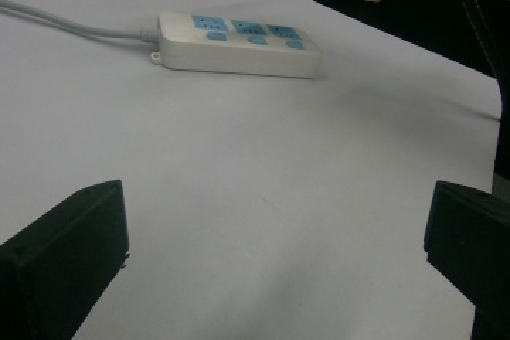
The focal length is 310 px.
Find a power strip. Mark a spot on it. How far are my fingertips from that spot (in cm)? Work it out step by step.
Where the fingertips would meet: at (274, 190), depth ≈ 11.4 cm
Power strip: at (213, 44), depth ≈ 28.1 cm
Ahead = object depth - fingertip depth = 28.1 - 11.4 = 16.7 cm
Right of the fingertips ≈ -4.2 cm
Down from the fingertips ≈ -12.2 cm
Straight-line distance = √(ahead² + right² + down²) = √(16.7² + (-4.2)² + (-12.2)²) = 21.1 cm
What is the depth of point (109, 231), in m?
0.079
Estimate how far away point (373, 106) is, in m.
0.324
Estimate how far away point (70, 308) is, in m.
0.067
